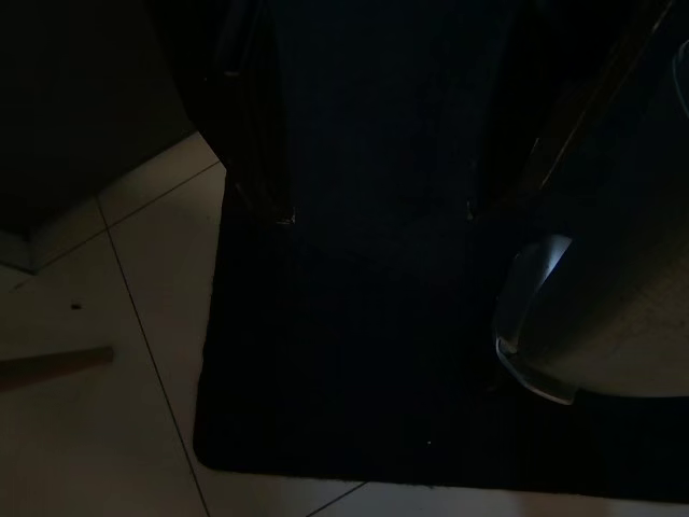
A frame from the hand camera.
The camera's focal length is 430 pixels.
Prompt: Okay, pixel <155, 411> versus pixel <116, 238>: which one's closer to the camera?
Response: pixel <155, 411>

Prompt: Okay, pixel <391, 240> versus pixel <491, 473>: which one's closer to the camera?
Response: pixel <491, 473>

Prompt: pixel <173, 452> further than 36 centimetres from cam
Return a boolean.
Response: true

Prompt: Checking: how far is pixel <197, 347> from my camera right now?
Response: 68.5 centimetres

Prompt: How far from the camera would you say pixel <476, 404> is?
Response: 59.8 centimetres

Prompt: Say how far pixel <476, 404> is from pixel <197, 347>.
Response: 43.6 centimetres

